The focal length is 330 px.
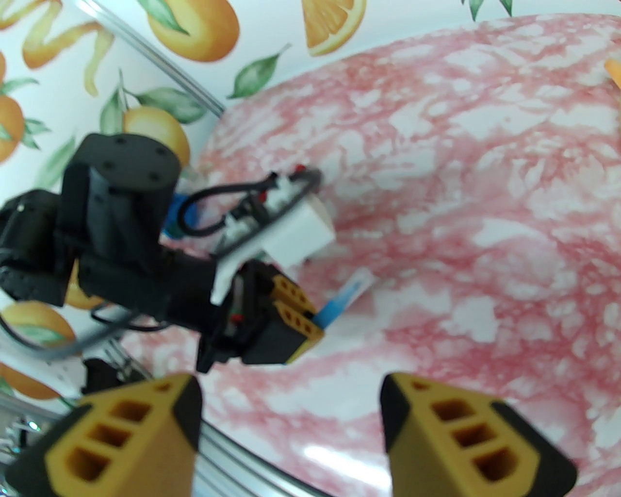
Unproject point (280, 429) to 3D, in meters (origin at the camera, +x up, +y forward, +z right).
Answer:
(-0.213, 0.305, -0.013)

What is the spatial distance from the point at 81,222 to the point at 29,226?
0.192 ft

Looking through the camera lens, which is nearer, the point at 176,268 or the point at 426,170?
the point at 176,268

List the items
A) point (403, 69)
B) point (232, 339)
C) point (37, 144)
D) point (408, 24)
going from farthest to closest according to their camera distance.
point (37, 144)
point (408, 24)
point (403, 69)
point (232, 339)

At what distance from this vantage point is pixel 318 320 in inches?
10.52

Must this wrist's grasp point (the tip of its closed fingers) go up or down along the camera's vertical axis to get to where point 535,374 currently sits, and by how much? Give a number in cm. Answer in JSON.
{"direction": "down", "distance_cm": 6.3}

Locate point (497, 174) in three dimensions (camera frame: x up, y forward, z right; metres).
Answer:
(0.062, 0.282, 0.214)

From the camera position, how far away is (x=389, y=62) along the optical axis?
491 mm

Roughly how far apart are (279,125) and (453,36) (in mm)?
382

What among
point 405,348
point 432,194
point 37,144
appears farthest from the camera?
point 37,144

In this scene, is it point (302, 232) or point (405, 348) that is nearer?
point (302, 232)

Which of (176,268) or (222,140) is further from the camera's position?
(222,140)

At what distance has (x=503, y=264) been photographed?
0.243 m

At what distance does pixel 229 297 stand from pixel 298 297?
0.077 metres

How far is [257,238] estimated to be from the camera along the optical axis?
0.197 meters

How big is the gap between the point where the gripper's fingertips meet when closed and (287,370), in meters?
0.272

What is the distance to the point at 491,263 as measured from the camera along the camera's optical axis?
251mm

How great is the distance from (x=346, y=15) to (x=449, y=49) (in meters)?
0.229

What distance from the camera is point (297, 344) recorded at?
0.237 metres

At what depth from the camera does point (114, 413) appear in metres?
0.062

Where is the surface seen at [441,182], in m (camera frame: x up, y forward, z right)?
(0.057, 0.326, 0.165)

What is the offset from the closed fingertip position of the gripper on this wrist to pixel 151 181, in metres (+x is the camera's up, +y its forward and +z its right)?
(0.076, 0.066, -0.075)

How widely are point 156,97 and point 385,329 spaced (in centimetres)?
83.7

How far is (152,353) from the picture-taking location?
1.748 feet

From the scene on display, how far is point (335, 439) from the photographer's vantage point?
26.4 centimetres

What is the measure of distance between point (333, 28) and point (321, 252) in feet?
1.583

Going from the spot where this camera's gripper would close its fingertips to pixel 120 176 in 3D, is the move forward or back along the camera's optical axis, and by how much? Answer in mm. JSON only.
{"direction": "forward", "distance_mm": 56}
